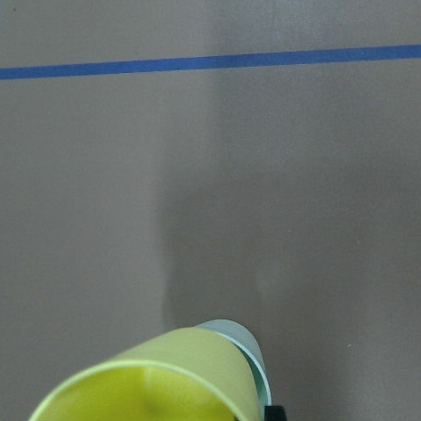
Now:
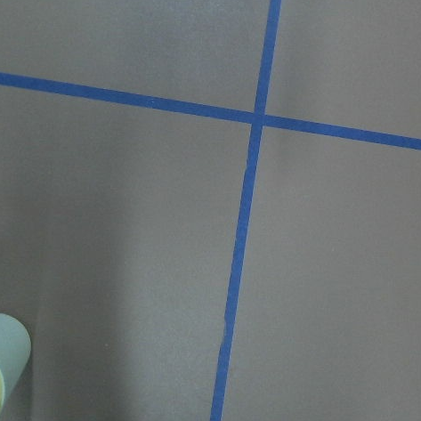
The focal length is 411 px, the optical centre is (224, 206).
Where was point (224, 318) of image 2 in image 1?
out of view
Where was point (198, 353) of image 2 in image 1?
out of view
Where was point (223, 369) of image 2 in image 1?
out of view
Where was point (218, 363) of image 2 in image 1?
out of view
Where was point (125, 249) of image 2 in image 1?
[356, 227]
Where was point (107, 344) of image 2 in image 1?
[351, 346]
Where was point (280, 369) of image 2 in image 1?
out of view
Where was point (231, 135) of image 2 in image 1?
out of view
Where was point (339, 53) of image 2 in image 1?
out of view
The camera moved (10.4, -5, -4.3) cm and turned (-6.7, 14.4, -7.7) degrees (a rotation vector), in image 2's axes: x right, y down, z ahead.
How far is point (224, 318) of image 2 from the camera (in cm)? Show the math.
Same point in image 1: out of view, so can't triangulate
Estimated depth ~ 36.7 cm
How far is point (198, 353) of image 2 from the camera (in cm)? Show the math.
Same point in image 1: out of view, so can't triangulate
Estimated depth ~ 36.6 cm
